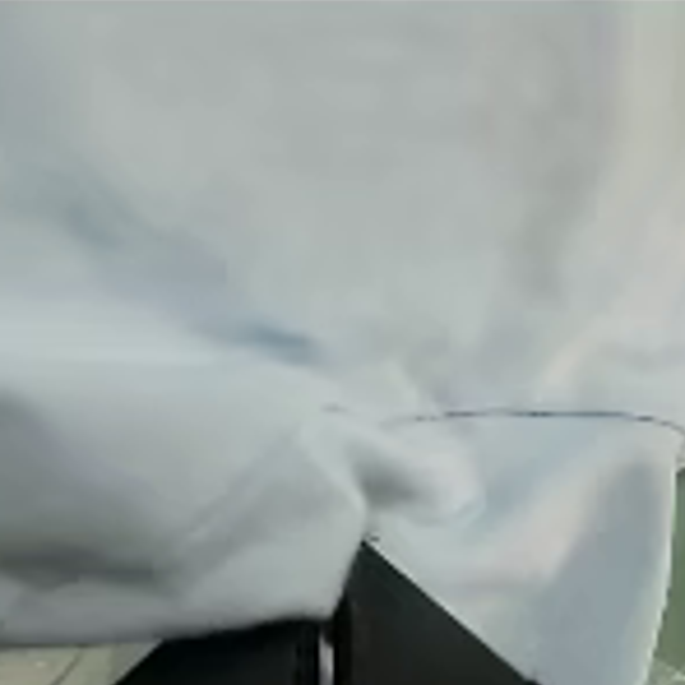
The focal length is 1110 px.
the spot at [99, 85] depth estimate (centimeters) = 12.9
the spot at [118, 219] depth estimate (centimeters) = 13.8
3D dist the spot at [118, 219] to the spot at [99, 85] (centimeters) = 1.7
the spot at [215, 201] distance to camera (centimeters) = 14.8
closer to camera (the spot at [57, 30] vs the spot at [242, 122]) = spot at [57, 30]
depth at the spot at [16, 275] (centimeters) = 13.2
